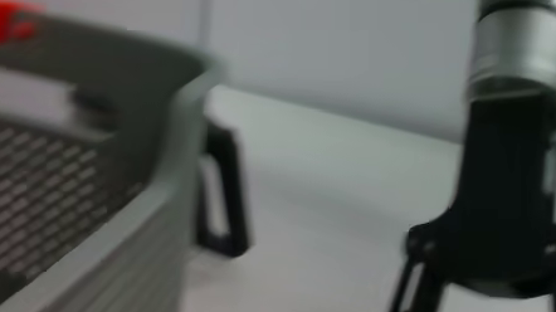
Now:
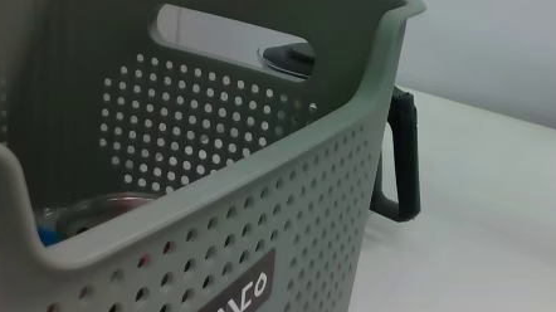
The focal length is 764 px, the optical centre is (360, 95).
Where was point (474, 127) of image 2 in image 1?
[312, 127]
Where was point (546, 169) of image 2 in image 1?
[380, 168]
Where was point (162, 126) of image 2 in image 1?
out of view
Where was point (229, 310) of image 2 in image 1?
out of view
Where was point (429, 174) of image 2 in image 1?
[265, 187]
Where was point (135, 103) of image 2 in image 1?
out of view
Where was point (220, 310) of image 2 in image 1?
out of view
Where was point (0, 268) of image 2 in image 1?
out of view
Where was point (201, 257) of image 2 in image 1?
out of view
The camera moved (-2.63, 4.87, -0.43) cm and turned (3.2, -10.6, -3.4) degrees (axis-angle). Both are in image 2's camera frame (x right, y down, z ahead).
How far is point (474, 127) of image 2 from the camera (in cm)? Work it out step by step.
In image 1: (312, 127)
Lens distortion: small
With the camera's turn undone = (312, 127) rotated by (-3.2, 10.6, 3.4) degrees = (451, 172)
Parallax in y = 172 - 127 = 45 px
Pixels from centre = 172 - 95 = 77 px
Depth = (focal length * move down - pixels from centre * move ahead) / parallax = (764 * 4.87 - 77 * (-0.43)) / 45 = (3720.68 - (-33.11)) / 45 = 3753.79 / 45 = 83.4 cm
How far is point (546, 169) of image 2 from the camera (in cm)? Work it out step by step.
In image 1: (380, 168)
Lens distortion: small
With the camera's turn undone = (380, 168) rotated by (-3.2, 10.6, 3.4) degrees = (519, 219)
Parallax in y = 219 - 169 = 50 px
Pixels from centre = 219 - 95 = 124 px
Depth = (focal length * move down - pixels from centre * move ahead) / parallax = (764 * 4.87 - 124 * (-0.43)) / 50 = (3720.68 - (-53.32)) / 50 = 3774 / 50 = 75.5 cm
